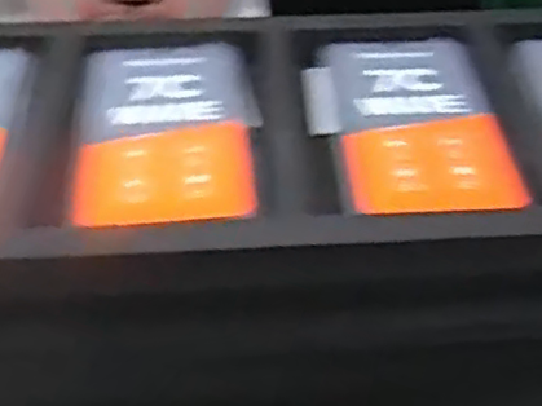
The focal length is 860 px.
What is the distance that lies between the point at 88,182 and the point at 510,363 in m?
0.207

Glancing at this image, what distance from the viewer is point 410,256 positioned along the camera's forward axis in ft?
1.124

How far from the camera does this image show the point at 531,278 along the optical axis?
351 millimetres

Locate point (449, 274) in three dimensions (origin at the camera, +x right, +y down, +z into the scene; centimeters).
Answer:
(7.4, 3.0, 34.7)

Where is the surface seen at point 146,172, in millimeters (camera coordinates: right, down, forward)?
(-55, -13, 397)

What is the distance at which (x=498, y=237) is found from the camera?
339 millimetres

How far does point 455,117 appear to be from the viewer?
42.9 cm

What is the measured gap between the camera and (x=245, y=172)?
15.50 inches

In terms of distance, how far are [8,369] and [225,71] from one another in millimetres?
192

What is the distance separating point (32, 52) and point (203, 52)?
0.305 feet

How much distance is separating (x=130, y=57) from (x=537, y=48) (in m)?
0.224

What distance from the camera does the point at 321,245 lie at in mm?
339

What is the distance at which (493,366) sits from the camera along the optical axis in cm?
38.2

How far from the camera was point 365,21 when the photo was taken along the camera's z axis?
507 millimetres

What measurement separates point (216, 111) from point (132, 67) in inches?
2.34

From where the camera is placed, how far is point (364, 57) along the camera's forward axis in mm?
477

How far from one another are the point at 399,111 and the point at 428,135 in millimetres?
26

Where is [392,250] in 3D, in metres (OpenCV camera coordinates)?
(0.049, 0.019, 0.341)
